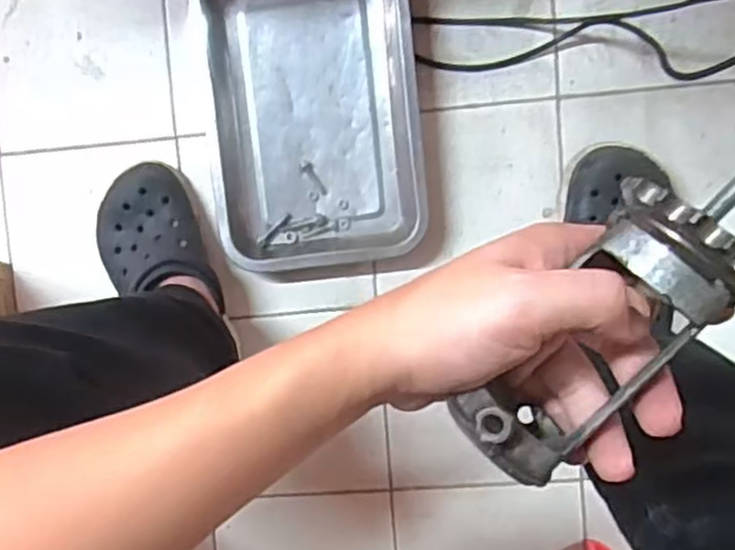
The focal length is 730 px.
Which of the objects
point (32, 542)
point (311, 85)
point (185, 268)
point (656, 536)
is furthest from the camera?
point (311, 85)

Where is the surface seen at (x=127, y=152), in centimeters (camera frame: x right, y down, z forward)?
(-26.4, -13.5, 78.6)

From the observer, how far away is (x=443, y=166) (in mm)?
790

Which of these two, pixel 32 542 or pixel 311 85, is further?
pixel 311 85

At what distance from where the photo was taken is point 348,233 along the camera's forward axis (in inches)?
30.97

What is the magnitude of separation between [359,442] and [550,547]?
0.770 feet

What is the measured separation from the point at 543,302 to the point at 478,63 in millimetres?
591

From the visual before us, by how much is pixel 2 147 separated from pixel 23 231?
0.097 meters

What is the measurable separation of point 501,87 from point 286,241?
0.276 m

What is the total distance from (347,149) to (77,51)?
31.8 cm

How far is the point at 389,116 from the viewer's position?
77.8cm

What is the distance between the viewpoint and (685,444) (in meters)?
0.489

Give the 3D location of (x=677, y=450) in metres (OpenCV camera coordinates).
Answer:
(0.197, 0.114, 0.487)

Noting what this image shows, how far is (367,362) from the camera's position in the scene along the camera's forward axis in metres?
0.266

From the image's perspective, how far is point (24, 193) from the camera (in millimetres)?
785

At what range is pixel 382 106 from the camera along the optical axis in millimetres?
777

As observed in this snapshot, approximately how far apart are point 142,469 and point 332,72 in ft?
1.986

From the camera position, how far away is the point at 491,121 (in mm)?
787

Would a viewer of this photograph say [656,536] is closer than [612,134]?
Yes

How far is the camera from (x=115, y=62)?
793mm

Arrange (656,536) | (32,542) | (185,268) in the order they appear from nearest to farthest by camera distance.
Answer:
(32,542), (656,536), (185,268)

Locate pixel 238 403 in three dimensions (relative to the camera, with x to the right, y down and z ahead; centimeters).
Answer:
(-4.6, 4.6, 25.7)
